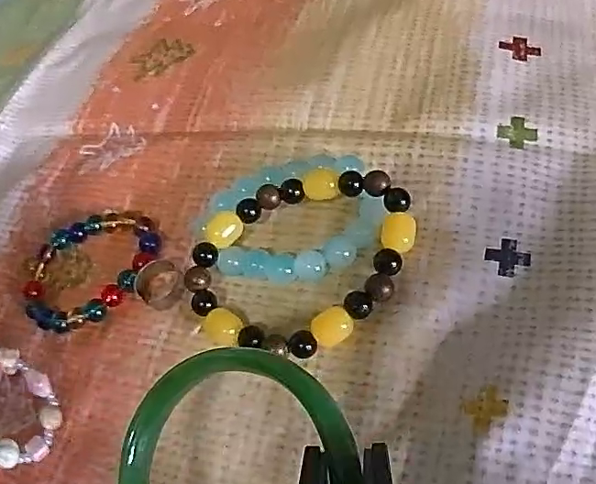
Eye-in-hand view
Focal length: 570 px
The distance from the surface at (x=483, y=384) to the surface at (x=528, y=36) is 7.0 inches.
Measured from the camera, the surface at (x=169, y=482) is 7.0 inches away.
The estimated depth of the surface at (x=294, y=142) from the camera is 9.6 inches.
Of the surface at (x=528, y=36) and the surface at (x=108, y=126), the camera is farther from the surface at (x=108, y=126).
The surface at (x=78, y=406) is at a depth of 8.0 inches.
